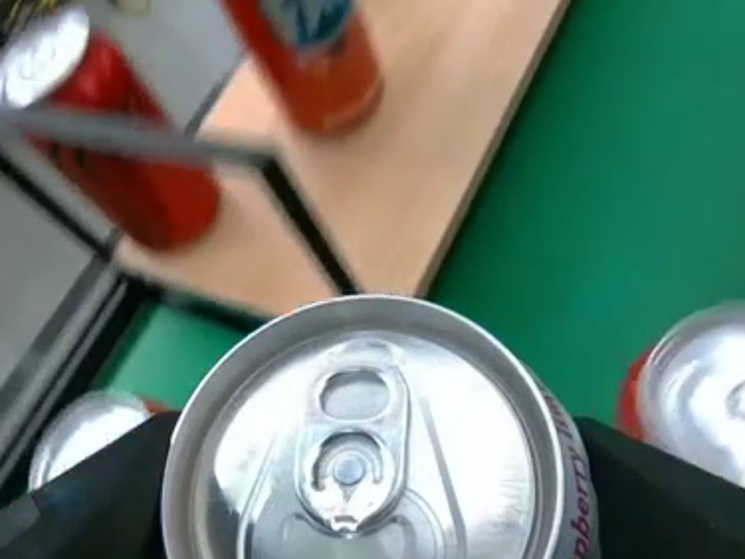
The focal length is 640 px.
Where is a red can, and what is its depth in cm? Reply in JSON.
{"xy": [292, 8], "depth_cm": 30.1}
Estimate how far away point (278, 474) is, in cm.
8.7
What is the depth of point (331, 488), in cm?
8.2
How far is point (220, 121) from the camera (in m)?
0.42
